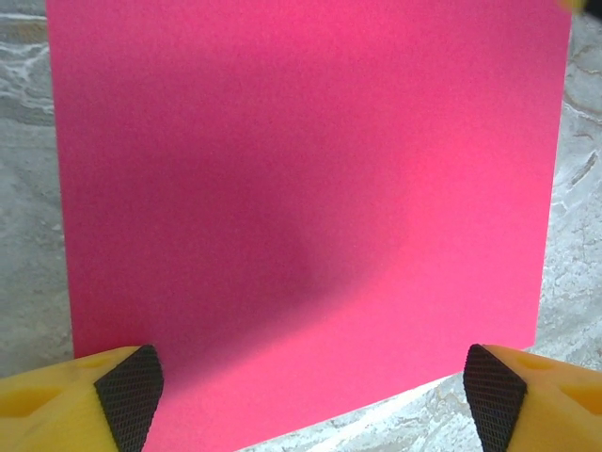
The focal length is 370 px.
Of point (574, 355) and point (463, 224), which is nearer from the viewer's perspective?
point (463, 224)

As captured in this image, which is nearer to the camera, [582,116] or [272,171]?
[272,171]

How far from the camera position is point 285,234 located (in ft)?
0.352

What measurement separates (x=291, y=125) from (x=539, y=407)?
0.278 feet

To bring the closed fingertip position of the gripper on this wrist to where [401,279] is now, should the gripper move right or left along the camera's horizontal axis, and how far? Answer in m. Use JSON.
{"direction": "right", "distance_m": 0.033}

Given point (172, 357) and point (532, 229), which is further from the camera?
point (532, 229)

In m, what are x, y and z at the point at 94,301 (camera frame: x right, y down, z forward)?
(-0.050, 0.018, 0.086)

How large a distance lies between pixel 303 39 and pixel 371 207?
54 mm

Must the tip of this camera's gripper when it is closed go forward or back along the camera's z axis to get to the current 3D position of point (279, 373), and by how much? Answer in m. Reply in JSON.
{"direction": "forward", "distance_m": 0.020}

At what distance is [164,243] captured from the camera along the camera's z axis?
92 mm

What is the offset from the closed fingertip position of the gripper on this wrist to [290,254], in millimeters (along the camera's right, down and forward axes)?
(-6, -27, 16)

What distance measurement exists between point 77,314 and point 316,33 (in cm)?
9.5

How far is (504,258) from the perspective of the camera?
15.9cm

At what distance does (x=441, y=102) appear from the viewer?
0.129 meters

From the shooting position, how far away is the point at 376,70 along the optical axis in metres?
0.114

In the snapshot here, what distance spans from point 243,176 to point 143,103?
2.9 centimetres

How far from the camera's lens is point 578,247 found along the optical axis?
0.188 meters

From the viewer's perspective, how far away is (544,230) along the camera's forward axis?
17.1 cm

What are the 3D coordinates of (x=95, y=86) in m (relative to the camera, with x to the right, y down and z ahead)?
(-0.046, -0.031, 0.080)

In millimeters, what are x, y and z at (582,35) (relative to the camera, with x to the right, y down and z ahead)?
(124, -86, 164)

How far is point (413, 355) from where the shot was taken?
14.1cm

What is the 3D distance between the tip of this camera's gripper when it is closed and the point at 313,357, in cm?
2.6

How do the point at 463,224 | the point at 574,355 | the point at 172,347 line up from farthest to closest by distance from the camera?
the point at 574,355, the point at 463,224, the point at 172,347

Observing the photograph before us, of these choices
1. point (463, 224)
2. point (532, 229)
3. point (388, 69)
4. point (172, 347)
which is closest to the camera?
point (172, 347)

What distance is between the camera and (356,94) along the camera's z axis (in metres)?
0.112

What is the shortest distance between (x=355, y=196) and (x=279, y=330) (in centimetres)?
4.7
